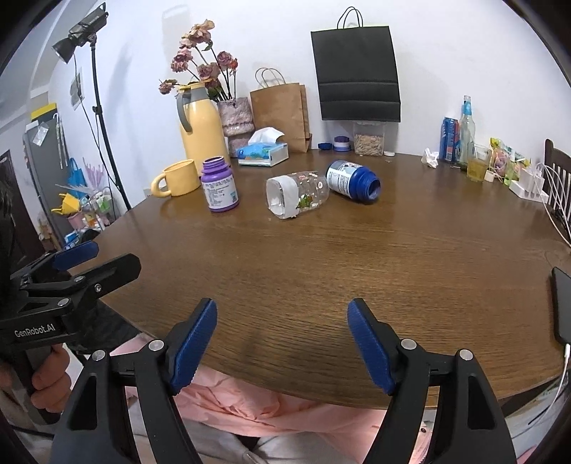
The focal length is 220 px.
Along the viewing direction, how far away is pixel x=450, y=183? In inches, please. 17.0 inches, roughly.
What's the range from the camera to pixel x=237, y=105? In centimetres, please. Estimated at 69.3 centimetres.
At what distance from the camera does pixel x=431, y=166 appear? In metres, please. The camera is 0.538 metres from pixel x=431, y=166.
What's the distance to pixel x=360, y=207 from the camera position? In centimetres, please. It's about 36.9 centimetres away.
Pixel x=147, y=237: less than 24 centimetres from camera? no
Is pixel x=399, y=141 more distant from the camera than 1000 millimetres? no
